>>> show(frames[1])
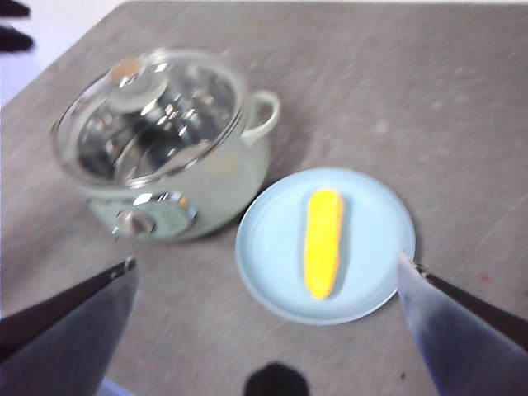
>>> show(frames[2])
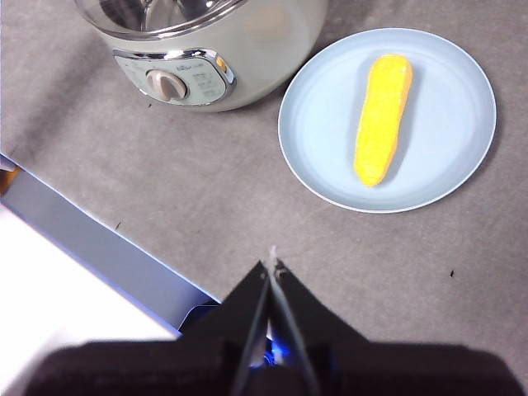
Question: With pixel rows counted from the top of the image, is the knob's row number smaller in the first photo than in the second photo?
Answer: no

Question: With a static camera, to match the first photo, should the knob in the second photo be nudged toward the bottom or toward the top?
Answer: toward the bottom

